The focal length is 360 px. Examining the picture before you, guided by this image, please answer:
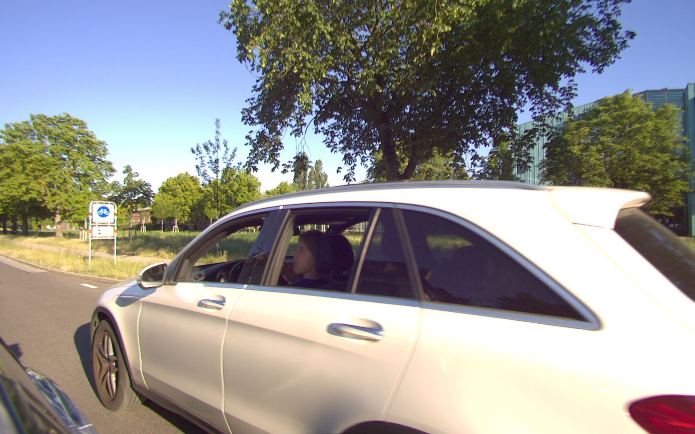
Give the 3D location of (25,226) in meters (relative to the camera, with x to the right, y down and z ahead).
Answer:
(-43.29, 1.47, 49.45)

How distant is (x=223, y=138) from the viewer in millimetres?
16703

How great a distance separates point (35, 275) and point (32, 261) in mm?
5568

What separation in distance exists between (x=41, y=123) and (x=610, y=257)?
44.8 meters

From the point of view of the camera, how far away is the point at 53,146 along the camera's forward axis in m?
34.4

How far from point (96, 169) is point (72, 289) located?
36.3 metres

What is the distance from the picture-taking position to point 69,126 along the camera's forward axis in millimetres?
34967

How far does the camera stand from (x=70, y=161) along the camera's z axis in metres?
35.4

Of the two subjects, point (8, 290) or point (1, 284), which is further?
point (1, 284)

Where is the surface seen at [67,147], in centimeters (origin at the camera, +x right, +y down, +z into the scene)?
(-2708, -652, 3563)

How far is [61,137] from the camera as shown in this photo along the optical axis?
121ft

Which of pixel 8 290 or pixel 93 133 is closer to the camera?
pixel 8 290

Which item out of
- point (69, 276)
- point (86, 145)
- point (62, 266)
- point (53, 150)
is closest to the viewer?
point (69, 276)

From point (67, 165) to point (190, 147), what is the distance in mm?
28937

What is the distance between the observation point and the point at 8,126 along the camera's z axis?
3286cm

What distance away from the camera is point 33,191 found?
37.4 meters

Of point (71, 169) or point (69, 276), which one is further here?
point (71, 169)

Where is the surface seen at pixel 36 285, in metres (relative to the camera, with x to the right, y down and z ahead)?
(-7.52, 1.67, 8.89)

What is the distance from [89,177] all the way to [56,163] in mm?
2742

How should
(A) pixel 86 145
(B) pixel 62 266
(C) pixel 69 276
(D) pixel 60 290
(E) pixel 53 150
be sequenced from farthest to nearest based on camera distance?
(A) pixel 86 145 > (E) pixel 53 150 > (B) pixel 62 266 > (C) pixel 69 276 > (D) pixel 60 290

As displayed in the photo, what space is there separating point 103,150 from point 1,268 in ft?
95.2

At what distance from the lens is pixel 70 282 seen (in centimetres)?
918

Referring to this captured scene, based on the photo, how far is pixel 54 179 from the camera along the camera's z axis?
1421 inches
